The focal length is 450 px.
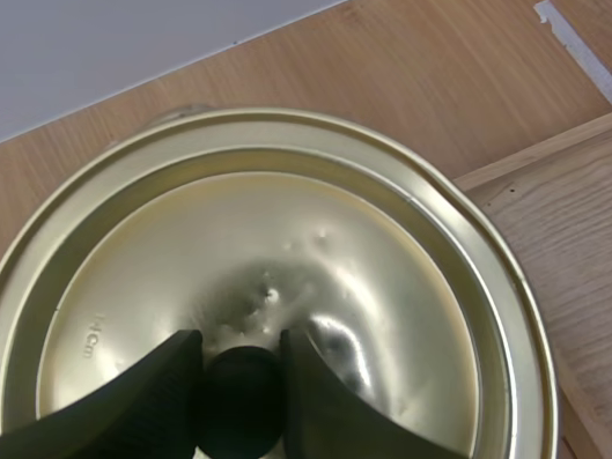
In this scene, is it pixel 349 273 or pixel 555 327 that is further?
pixel 555 327

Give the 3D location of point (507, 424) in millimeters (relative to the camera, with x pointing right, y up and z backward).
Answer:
(56, -54, -125)

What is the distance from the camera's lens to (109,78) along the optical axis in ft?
0.892

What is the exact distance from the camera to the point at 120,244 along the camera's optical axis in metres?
0.142

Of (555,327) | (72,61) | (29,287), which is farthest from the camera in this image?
(72,61)

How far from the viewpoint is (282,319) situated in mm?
138

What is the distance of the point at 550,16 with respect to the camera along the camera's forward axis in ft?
0.947

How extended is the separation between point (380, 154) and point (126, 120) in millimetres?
197

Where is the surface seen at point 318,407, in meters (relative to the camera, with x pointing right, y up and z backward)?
(0.002, -0.030, -0.076)

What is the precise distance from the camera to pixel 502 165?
233mm

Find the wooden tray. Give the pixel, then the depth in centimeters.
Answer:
[582,226], 23.7 centimeters

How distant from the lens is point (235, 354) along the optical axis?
0.121 meters

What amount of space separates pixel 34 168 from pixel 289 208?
0.206 meters

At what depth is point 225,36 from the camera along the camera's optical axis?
282mm

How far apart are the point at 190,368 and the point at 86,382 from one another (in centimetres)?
4.7

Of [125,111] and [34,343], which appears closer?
[34,343]

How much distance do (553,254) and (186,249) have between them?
188 millimetres

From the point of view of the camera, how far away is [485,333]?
13.2 cm
